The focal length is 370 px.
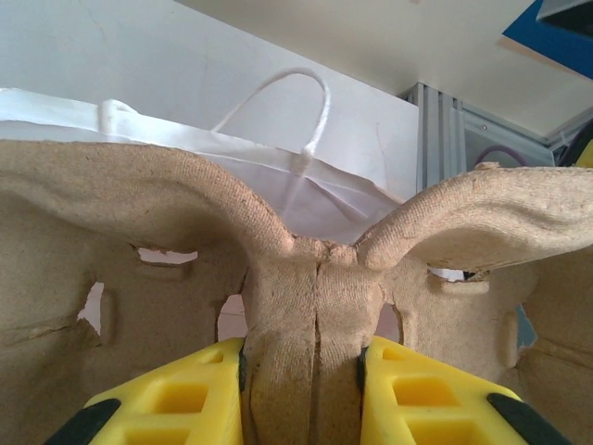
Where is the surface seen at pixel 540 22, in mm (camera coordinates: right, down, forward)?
(330, -270, 488)

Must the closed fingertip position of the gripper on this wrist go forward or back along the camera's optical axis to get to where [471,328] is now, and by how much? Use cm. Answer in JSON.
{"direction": "forward", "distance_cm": 2.3}

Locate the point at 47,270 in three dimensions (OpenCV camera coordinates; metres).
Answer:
(-0.072, 0.014, 0.104)

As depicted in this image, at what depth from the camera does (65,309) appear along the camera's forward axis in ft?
0.362

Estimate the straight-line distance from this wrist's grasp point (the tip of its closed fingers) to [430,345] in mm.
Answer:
44

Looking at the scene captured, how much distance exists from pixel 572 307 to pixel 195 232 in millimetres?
120

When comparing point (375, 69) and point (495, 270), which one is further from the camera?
point (375, 69)

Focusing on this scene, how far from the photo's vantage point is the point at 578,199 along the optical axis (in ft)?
0.270

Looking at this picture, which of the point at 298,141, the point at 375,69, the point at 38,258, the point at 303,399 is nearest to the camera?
the point at 303,399

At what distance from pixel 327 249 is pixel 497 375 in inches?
3.44

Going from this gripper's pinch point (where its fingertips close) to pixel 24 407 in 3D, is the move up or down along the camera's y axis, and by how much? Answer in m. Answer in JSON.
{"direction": "down", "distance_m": 0.019}

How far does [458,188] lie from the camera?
78mm

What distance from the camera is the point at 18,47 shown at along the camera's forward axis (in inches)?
15.28

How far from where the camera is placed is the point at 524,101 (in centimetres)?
61.0

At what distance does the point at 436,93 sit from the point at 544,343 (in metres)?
0.572

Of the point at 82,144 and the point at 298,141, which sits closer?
the point at 82,144

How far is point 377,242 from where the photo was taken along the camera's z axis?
0.077 m

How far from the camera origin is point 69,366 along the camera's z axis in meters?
0.113

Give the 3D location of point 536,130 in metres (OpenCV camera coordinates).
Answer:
(0.441, -0.169, 0.663)

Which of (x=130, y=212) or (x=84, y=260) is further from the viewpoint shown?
(x=84, y=260)

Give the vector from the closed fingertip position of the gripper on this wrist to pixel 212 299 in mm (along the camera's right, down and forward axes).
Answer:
(-26, -13, 11)

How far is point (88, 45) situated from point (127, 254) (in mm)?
423

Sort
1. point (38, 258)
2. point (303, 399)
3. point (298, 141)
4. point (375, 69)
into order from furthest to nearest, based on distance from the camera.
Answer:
point (375, 69)
point (298, 141)
point (38, 258)
point (303, 399)

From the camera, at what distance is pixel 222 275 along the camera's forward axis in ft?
0.342

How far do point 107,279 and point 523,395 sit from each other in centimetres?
14.2

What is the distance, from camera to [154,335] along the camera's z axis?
108 mm

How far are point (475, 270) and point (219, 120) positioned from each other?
0.390 m
